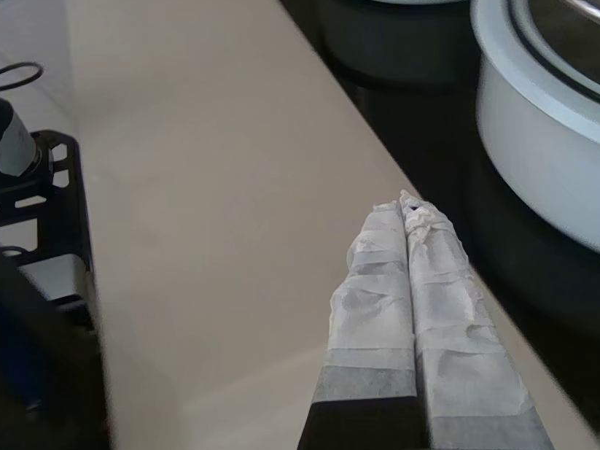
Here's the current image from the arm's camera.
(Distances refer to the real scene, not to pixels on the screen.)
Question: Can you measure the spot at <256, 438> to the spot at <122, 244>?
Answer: 206 millimetres

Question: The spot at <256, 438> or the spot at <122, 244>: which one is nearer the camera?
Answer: the spot at <256, 438>

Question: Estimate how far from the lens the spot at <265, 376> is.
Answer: 305 millimetres

